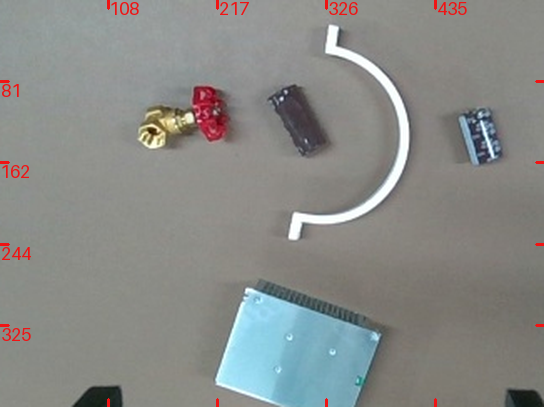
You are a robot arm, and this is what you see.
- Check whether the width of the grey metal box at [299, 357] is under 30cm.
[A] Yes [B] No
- A
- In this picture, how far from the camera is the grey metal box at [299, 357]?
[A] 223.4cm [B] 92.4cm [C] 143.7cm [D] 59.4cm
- D
